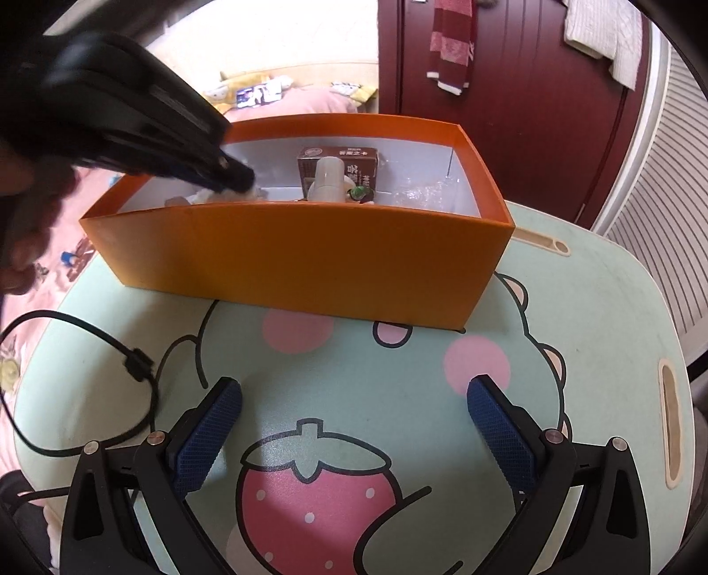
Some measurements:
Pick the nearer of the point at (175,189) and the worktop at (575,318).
worktop at (575,318)

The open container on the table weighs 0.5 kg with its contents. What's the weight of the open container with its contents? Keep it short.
0.5 kg

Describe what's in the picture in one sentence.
A gripper's jaws are over a pale green table with a cartoon strawberry print, where an open orange box holds a few small items, with another black gripper-like tool and part of a hand at the left.

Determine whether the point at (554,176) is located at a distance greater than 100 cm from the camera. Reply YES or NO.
NO.

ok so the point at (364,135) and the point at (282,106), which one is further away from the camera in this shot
point at (282,106)

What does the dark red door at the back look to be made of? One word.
Wood

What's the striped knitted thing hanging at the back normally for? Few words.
Keeping someone warm

